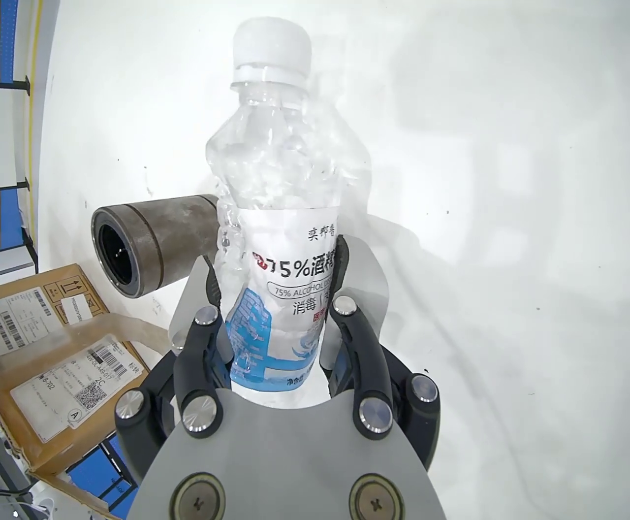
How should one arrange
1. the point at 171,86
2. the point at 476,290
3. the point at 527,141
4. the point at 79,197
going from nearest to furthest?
1. the point at 527,141
2. the point at 476,290
3. the point at 171,86
4. the point at 79,197

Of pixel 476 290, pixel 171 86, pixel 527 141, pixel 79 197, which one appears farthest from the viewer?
pixel 79 197

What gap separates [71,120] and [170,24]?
7.83 inches

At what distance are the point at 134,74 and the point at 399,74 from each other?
0.663 ft

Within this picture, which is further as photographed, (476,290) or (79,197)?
(79,197)

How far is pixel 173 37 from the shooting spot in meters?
0.149

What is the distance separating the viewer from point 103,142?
0.738 ft

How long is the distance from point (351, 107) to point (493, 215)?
8.0 centimetres

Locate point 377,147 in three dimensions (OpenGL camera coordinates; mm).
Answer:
(35, 50, -110)

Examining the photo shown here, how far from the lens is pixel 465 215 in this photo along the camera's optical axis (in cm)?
9.9

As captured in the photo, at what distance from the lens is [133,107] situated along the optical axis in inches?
7.35

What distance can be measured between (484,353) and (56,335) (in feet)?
1.497

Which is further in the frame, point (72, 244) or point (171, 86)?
point (72, 244)

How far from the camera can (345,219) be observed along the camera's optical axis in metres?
0.129

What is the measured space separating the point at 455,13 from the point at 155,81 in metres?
0.192

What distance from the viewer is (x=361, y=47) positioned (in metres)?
0.100

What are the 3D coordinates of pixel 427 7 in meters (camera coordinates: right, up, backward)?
(0.051, 0.099, -0.084)

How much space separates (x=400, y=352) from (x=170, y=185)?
0.678 feet

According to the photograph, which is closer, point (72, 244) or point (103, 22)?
point (103, 22)

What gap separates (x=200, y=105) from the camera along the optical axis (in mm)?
153

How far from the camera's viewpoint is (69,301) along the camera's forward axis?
33.2 cm

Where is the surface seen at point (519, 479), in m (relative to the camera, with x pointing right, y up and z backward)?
(0.124, -0.127, -0.114)

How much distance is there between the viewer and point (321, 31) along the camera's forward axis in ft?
0.348
